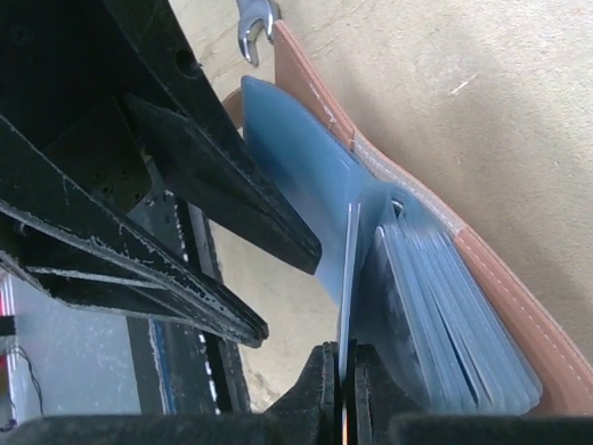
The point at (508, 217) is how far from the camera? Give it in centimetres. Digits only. 17.1
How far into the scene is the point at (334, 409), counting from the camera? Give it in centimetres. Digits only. 8.7
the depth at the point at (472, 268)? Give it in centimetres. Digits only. 12.6
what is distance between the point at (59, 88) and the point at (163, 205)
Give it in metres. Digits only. 0.223
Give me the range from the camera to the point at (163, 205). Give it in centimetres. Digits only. 38.1
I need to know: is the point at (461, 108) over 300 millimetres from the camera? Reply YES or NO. NO
